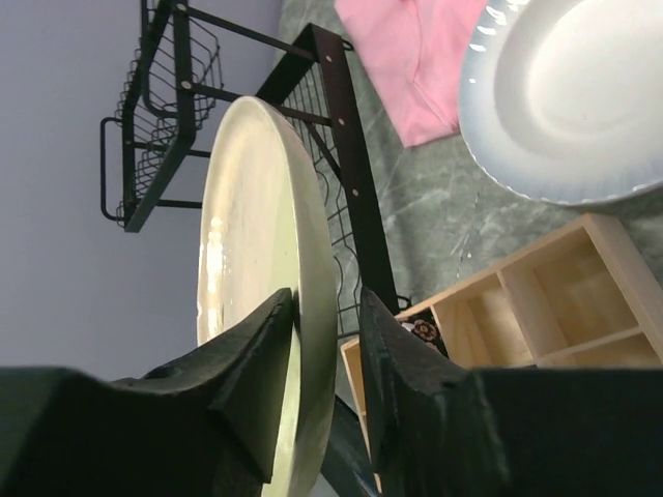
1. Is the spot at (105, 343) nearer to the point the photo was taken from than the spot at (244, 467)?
Nope
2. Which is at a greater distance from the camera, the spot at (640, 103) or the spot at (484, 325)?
spot at (484, 325)
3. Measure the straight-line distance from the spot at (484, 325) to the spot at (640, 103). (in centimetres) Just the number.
21.9
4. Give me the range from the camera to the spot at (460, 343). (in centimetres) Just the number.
36.9
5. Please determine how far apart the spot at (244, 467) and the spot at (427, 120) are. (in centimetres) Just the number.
41.6
